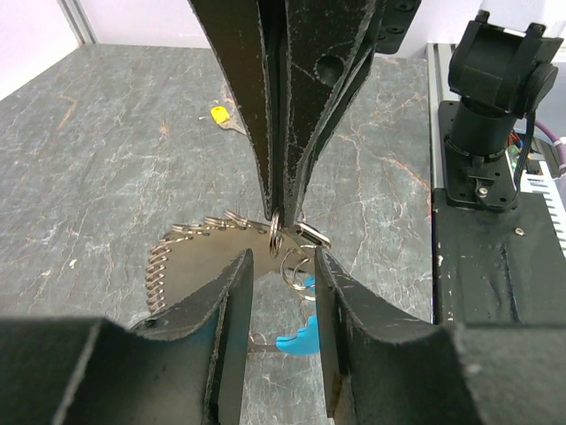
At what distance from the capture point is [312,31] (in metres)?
0.083

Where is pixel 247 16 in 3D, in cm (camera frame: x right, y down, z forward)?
(-1.0, -4.8, 8.4)

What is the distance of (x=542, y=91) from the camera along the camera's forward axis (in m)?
0.310

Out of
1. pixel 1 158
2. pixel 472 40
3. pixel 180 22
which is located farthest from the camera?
pixel 180 22

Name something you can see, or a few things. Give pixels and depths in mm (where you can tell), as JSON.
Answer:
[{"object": "silver keyring", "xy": [213, 222]}, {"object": "yellow-headed key", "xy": [219, 114], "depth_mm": 514}, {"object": "bright blue tag", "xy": [296, 340]}]

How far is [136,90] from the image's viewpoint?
1.907 ft

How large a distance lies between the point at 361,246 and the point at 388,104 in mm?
263

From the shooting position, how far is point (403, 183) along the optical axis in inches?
15.71

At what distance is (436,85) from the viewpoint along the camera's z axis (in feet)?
1.735

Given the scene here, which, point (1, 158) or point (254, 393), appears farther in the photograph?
point (1, 158)

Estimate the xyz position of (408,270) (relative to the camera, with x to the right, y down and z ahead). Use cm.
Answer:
(11.2, 5.3, 32.4)

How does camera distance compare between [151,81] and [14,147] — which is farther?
[151,81]

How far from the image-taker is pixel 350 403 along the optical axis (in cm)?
7.1

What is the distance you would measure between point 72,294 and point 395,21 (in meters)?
0.351

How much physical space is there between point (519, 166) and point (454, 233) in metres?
0.098

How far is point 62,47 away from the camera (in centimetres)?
71.8

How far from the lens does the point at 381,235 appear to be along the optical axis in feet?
1.155

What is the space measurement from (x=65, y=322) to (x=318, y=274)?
4.26 inches
